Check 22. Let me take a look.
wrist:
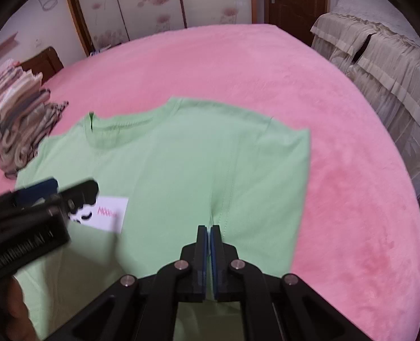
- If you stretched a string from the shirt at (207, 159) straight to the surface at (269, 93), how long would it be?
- 6.6 in.
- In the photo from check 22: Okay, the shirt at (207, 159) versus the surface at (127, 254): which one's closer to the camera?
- The surface at (127, 254).
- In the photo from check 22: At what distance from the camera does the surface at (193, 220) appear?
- 5.6 in.
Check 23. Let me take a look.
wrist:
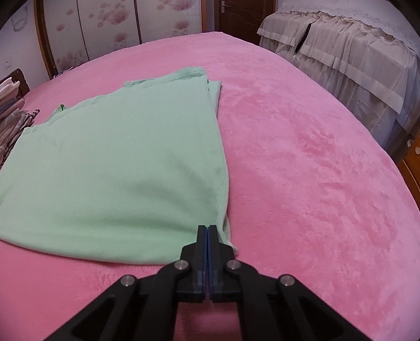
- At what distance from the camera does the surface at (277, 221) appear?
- 4.4 in.
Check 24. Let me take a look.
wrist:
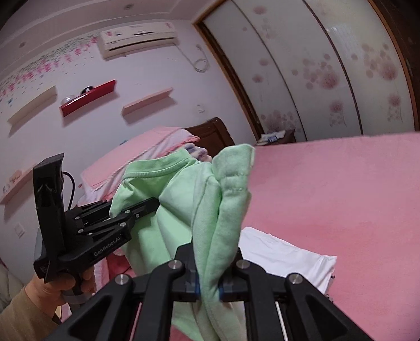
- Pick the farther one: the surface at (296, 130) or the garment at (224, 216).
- The surface at (296, 130).
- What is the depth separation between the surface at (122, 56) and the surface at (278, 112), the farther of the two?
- 24.0 in.
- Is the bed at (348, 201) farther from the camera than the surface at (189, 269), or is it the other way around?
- The bed at (348, 201).
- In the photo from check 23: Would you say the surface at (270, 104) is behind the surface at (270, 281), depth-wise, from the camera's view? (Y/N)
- Y.
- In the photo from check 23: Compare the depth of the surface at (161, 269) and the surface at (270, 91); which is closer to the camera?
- The surface at (161, 269).
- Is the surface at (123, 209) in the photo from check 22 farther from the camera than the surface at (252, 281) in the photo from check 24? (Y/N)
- Y.
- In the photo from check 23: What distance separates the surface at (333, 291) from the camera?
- 2.9 in.
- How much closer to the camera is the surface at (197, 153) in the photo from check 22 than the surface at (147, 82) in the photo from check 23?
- 3.4 in.
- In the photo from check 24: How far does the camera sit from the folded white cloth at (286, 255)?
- 11.3 in.
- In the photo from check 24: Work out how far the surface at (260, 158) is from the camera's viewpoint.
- 53.3 in.
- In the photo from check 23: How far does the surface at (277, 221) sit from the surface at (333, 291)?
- 2.8 in.
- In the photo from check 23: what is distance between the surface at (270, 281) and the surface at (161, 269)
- 2.0 in.
